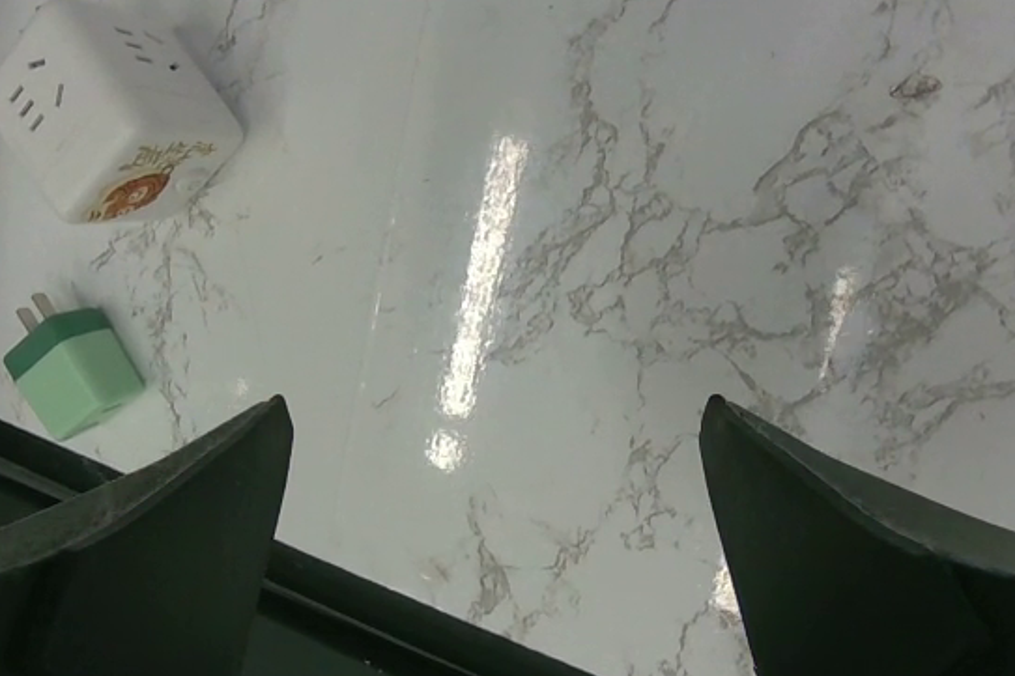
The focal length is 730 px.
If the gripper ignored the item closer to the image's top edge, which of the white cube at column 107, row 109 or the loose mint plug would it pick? The loose mint plug
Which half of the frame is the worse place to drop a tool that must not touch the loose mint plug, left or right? Left
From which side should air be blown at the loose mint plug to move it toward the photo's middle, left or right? Left
